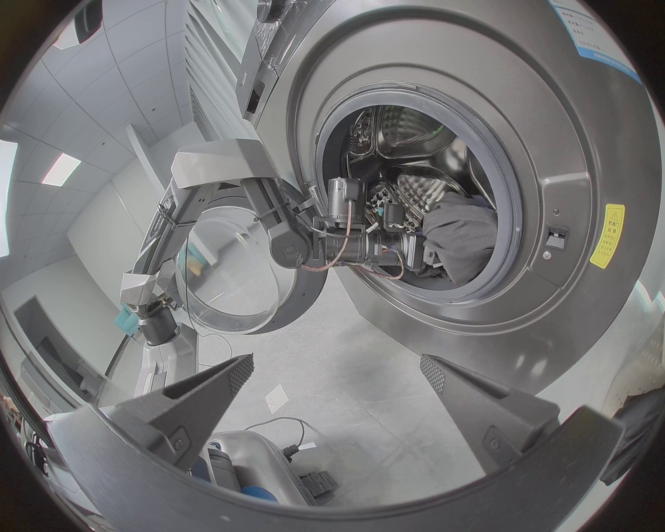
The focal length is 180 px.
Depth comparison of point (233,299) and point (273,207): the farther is point (233,299).
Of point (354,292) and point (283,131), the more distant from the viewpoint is point (354,292).
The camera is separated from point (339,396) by 20 inches.
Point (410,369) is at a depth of 19 inches.
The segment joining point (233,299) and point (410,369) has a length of 22 inches.
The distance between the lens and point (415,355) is 20 inches.
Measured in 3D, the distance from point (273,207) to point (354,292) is 16 inches.
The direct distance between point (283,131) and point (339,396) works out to 28 inches.
